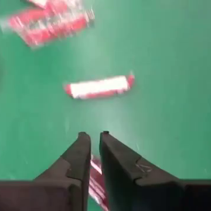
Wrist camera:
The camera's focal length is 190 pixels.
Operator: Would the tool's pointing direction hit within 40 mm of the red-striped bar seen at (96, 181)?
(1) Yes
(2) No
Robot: (2)
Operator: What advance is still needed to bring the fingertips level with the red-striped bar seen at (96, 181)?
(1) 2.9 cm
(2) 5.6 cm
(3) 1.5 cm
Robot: (2)
